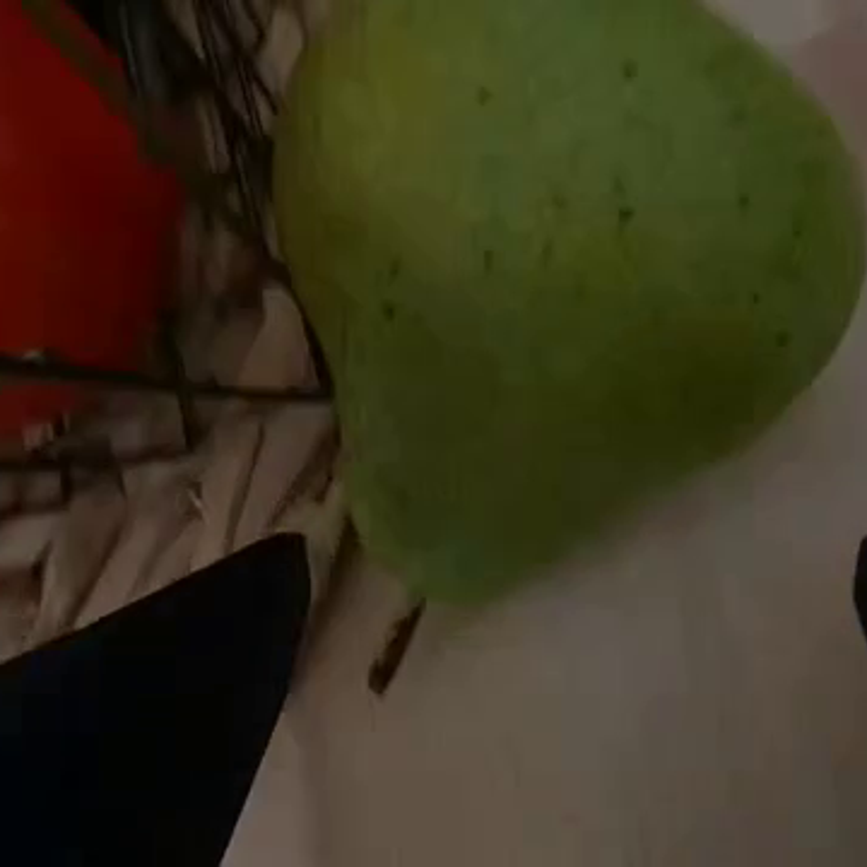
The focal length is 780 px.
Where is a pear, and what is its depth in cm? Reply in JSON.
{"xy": [559, 266], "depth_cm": 9.3}
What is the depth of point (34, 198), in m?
0.107
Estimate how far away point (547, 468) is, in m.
0.106
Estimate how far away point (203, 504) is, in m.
0.149
